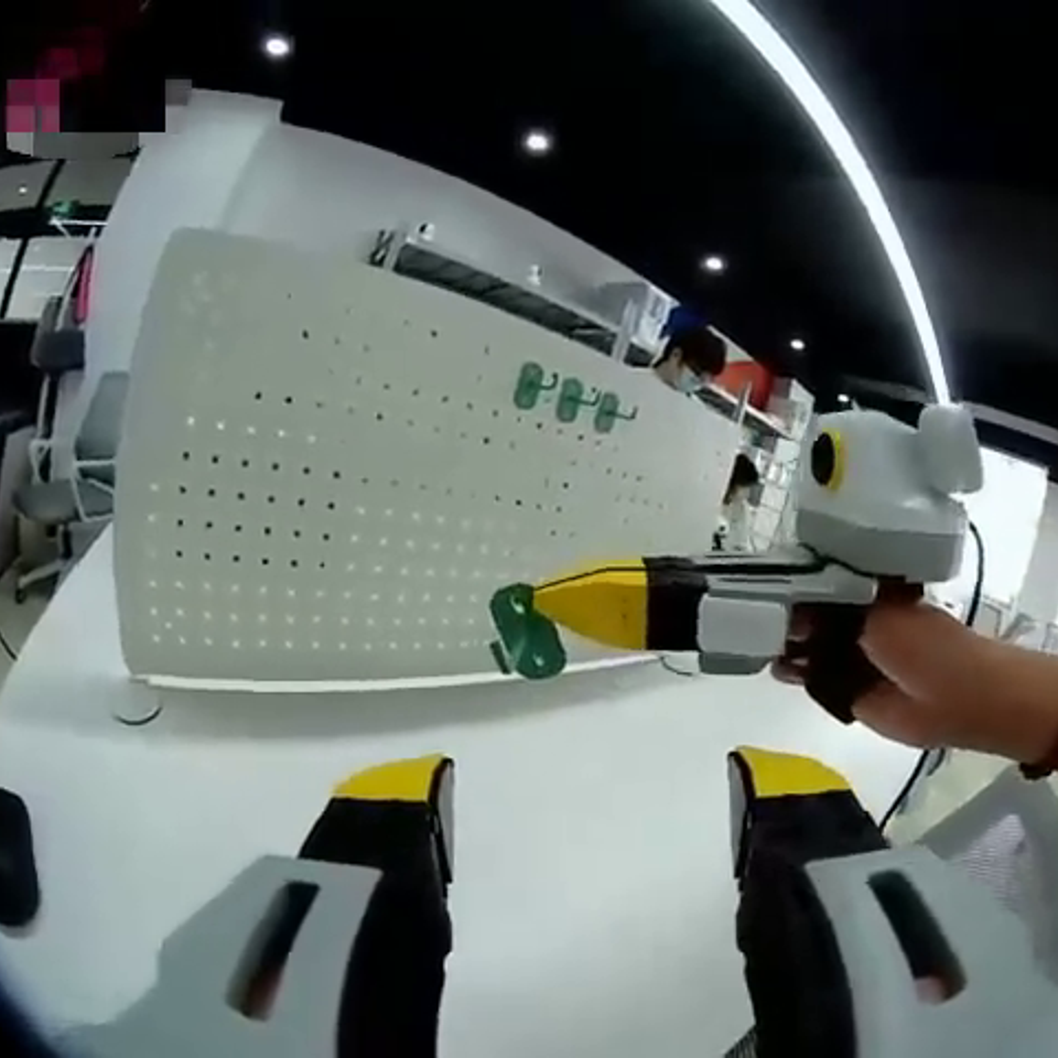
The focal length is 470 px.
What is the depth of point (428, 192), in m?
2.172
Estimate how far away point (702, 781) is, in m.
0.409
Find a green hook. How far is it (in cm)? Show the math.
Pixel: (523, 633)
Edge pixels: (500, 592), (542, 677)
Apparent span = √((542 − 500)² + (677 − 592)²) = 95 px
Real span ≈ 4.0 cm
Distance from the camera = focal length × real span / apparent span = 470 × 4.0 / 95 = 19.8 cm
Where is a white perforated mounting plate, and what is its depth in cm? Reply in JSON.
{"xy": [307, 508], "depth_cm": 32.4}
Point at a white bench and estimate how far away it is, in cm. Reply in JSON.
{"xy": [594, 761], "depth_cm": 40.7}
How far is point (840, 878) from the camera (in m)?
0.049
